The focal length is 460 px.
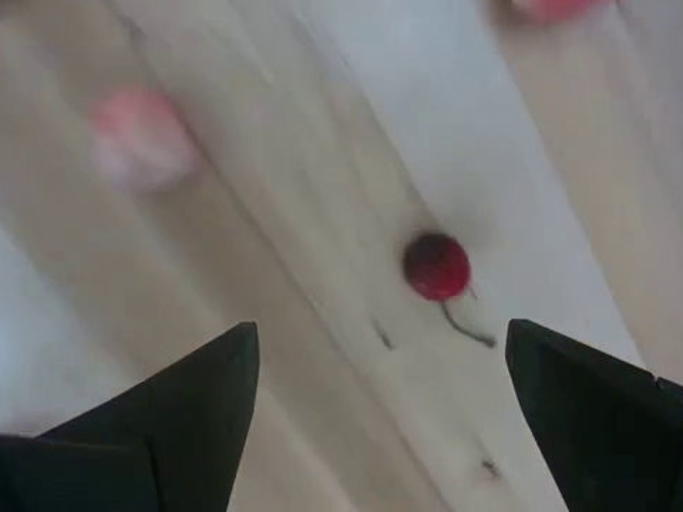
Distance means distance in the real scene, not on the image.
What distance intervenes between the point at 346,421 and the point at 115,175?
125 mm

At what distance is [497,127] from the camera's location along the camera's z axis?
0.155 m

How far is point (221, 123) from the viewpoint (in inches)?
5.97

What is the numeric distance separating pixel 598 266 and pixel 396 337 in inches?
3.10

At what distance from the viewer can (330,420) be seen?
0.600 ft

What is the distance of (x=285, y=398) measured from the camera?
180 mm

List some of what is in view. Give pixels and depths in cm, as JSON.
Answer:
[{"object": "dark red cherry", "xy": [437, 266], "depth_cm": 15.2}]

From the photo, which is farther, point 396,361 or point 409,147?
point 396,361

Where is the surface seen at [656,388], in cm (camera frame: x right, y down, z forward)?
(4.8, 2.0, 7.0)

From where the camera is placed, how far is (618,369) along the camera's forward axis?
78 millimetres

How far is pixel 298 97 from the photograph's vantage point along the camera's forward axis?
150mm

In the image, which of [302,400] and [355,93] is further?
[302,400]

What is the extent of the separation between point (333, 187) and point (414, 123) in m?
0.034

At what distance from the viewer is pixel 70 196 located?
15.7 centimetres

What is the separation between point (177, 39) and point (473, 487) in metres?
0.204

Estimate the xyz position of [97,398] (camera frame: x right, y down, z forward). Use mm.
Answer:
(-95, 56, 178)

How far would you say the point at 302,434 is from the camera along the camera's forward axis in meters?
0.184

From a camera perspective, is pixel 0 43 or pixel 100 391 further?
pixel 100 391
